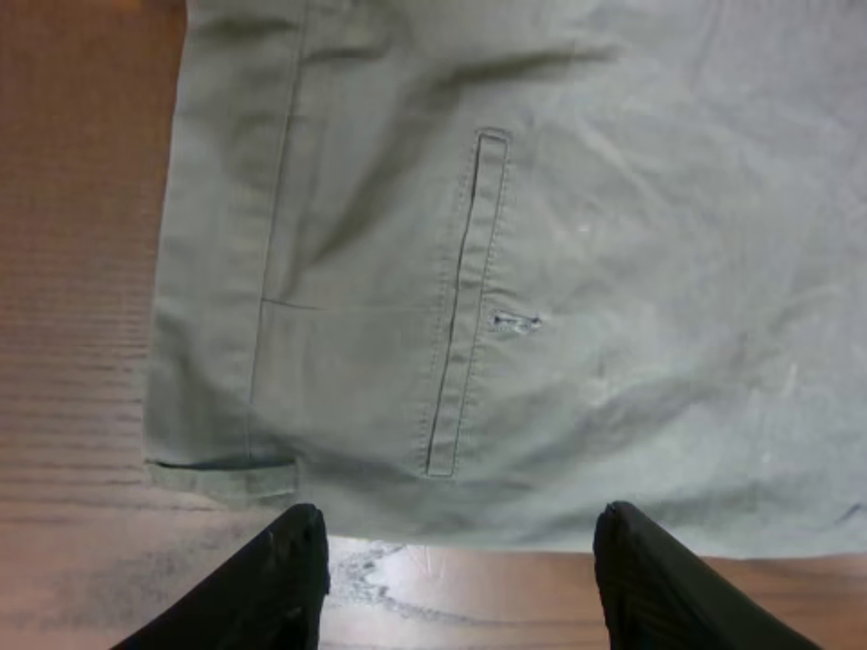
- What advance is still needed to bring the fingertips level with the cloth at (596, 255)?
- About 16.3 centimeters along the axis.
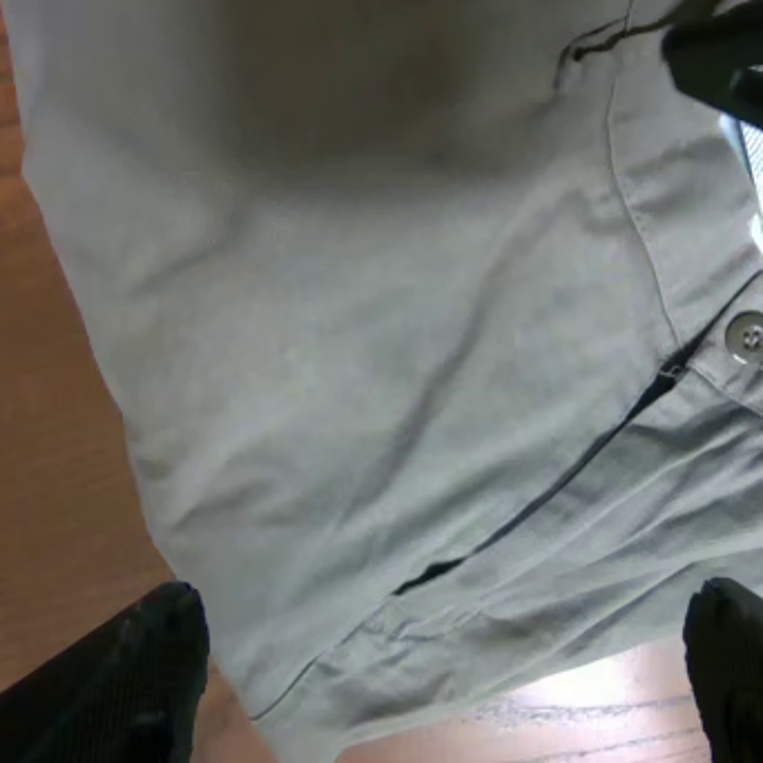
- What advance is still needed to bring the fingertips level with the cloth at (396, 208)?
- About 11.4 centimeters along the axis.
